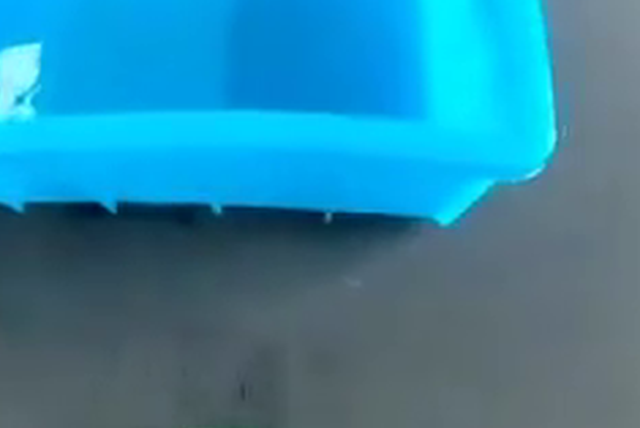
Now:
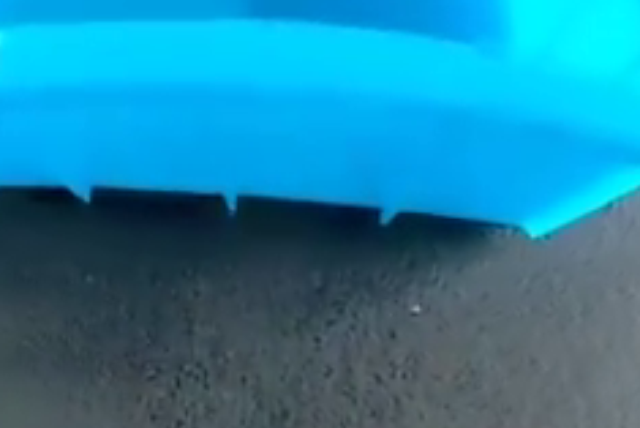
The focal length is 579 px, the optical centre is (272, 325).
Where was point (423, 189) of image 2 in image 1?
[350, 196]
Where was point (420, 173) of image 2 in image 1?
[343, 185]
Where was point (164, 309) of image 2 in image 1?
[170, 292]
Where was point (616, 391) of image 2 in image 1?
[528, 347]
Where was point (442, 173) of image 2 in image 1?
[358, 184]
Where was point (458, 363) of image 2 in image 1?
[392, 327]
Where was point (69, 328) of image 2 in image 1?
[99, 309]
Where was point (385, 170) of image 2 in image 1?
[320, 186]
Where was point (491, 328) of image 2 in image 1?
[418, 299]
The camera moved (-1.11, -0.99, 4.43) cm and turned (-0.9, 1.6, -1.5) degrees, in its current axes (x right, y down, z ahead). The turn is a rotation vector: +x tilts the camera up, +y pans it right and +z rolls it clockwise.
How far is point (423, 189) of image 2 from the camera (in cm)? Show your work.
Match in image 1: (350, 196)
Lens distortion: too large to triangulate
Estimated depth ≈ 10.6 cm
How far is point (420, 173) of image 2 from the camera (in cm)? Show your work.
Match in image 1: (343, 185)
Lens distortion: too large to triangulate
Estimated depth ≈ 9.7 cm
